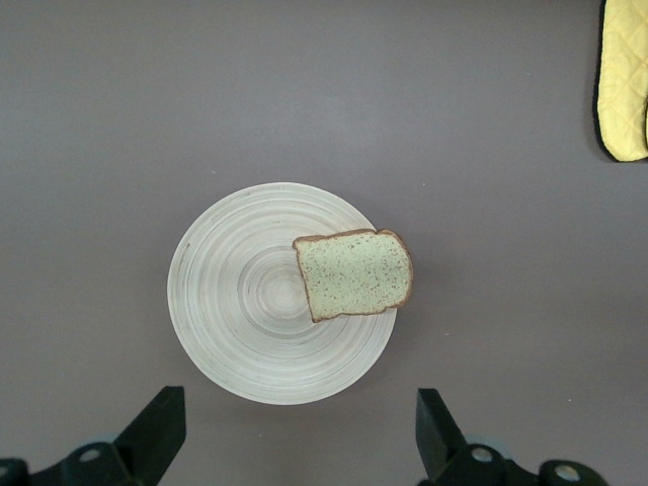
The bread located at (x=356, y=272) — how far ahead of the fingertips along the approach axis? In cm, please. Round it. 33 centimetres
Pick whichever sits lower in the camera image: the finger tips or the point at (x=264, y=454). The point at (x=264, y=454)
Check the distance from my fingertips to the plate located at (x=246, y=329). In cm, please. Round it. 40 centimetres
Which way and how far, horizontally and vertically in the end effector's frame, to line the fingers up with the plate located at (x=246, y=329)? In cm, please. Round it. Left by 10 centimetres; down by 8 centimetres
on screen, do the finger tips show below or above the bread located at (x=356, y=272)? Below
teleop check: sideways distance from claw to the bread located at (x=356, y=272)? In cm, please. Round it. Right by 5 centimetres
